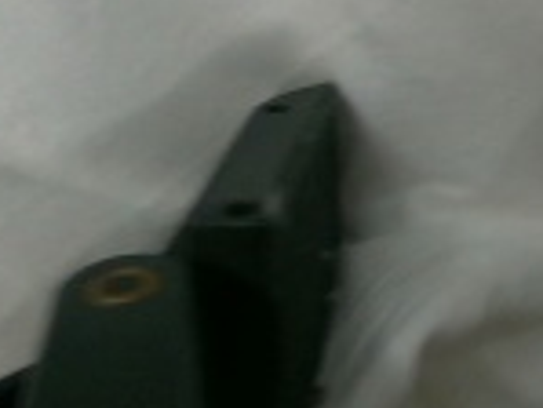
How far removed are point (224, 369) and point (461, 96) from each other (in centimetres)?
5.6

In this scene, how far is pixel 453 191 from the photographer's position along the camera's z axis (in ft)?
0.382

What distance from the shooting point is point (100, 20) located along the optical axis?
5.65 inches

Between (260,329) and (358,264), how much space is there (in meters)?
0.039

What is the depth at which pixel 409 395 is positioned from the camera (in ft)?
0.329

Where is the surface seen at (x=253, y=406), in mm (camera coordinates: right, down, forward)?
(-1, 20, 82)

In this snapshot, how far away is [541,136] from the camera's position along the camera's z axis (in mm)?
112

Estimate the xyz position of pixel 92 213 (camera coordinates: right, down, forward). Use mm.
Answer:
(-29, 1, 141)

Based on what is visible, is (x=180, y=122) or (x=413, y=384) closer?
(x=413, y=384)

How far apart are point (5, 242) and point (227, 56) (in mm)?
49

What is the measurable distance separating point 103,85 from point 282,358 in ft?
0.254

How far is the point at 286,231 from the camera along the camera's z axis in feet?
0.262

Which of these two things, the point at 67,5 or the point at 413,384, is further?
the point at 67,5

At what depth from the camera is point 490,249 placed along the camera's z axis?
0.346 feet

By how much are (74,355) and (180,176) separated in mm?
73

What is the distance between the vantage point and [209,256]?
0.255 feet

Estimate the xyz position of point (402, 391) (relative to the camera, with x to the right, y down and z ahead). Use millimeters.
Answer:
(16, 23, 99)

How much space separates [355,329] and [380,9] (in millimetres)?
49

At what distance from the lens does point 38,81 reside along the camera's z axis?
14.8cm

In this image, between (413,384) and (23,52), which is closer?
(413,384)

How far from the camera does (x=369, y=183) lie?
0.395ft
